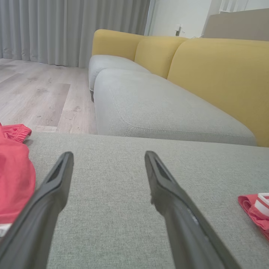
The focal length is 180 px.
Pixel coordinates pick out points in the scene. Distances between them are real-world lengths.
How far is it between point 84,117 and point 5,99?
27.71 inches

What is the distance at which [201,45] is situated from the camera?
128.3 cm

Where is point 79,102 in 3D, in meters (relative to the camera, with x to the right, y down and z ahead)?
(-0.508, -0.293, 1.648)

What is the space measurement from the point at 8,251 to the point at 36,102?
165.2 centimetres

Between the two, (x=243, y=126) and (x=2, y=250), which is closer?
(x=2, y=250)

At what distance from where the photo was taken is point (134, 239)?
19.5 centimetres

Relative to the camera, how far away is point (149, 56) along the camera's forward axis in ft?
6.850

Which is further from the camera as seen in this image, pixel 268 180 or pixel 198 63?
pixel 198 63

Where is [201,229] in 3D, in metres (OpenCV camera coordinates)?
(0.022, 0.032, 0.063)

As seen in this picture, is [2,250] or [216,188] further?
[216,188]

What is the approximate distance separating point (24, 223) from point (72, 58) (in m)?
3.694

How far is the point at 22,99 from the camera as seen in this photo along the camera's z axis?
4.791ft

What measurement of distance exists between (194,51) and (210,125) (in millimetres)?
841

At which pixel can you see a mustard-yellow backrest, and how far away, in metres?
(260, 82), 0.826 metres

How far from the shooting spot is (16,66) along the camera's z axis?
253.4 centimetres

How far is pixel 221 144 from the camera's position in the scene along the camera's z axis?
50.5 centimetres

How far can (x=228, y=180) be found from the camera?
332mm

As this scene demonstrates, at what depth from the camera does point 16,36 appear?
2.891m
